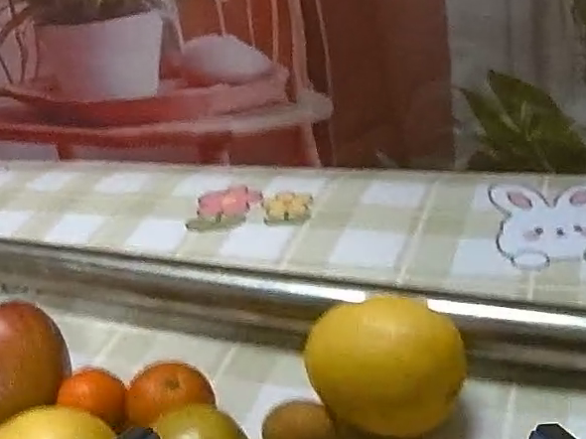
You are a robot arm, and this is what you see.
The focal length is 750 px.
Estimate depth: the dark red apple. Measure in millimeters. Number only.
281

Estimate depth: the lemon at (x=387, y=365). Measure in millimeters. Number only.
260

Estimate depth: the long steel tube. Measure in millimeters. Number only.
292

